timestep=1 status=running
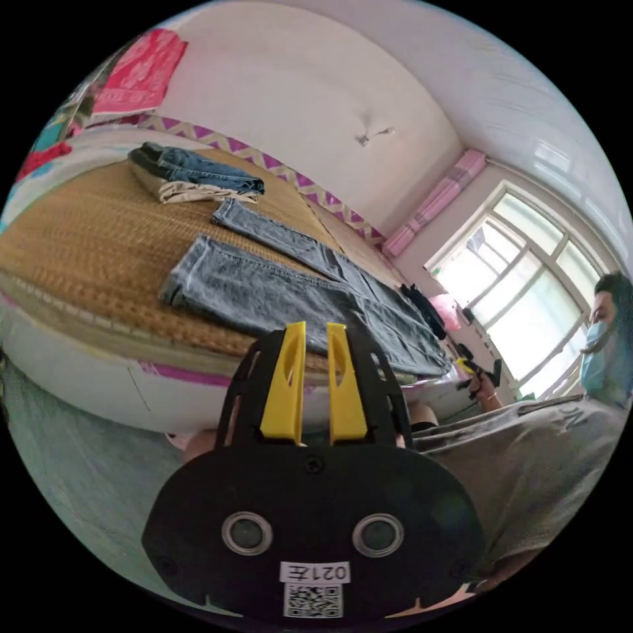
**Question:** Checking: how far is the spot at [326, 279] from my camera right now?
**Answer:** approx. 0.545 meters

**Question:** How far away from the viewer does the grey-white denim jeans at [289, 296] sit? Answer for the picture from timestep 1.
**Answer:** approx. 0.401 meters

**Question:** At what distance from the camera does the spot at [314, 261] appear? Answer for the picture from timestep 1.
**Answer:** approx. 0.603 meters

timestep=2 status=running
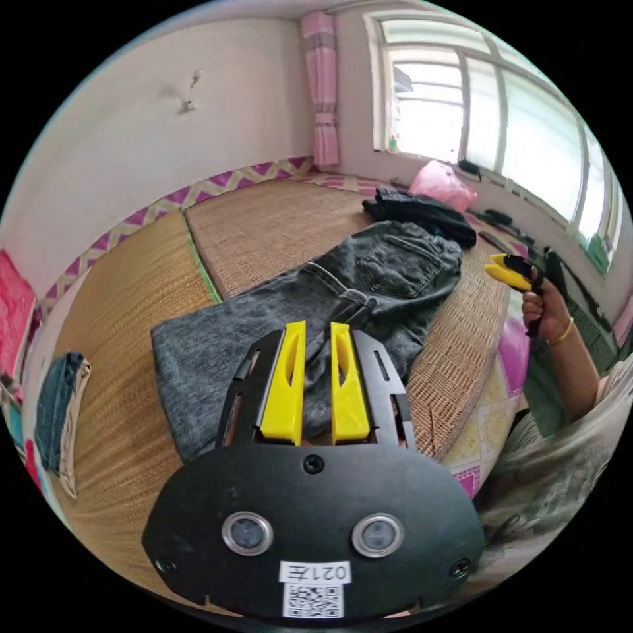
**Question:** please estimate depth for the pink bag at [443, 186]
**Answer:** approx. 0.841 meters

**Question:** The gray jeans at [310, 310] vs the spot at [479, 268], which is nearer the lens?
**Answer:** the gray jeans at [310, 310]

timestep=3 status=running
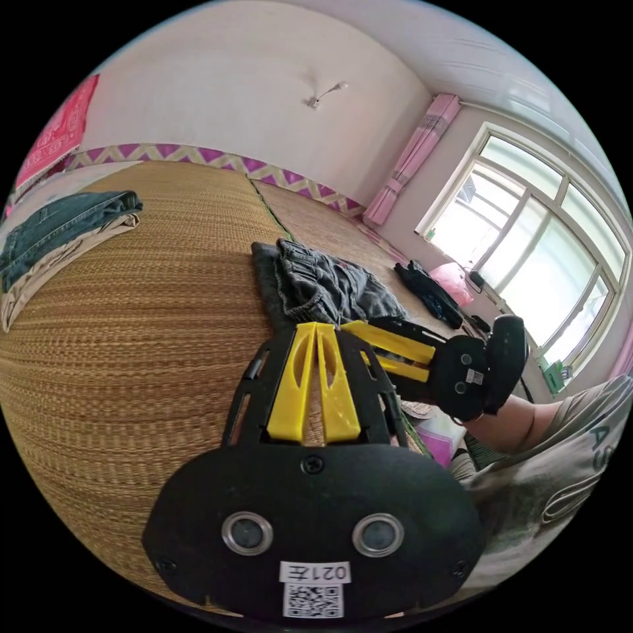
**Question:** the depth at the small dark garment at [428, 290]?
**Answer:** approx. 1.015 meters

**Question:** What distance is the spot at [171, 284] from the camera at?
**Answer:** approx. 0.272 meters

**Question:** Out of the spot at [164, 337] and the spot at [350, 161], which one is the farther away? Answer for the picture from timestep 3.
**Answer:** the spot at [350, 161]

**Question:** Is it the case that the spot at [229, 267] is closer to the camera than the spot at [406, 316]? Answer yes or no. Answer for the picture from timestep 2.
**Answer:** no

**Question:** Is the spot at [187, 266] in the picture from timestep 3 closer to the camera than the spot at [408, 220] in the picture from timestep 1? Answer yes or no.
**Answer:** yes

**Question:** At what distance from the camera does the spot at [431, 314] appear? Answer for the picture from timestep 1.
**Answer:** approx. 1.348 meters

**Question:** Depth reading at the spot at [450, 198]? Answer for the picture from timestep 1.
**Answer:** approx. 2.159 meters

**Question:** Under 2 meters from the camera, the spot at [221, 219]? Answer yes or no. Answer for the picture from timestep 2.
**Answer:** yes

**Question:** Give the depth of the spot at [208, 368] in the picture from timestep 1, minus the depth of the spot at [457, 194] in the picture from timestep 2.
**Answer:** -0.600 meters

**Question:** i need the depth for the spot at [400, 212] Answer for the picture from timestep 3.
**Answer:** approx. 2.215 meters

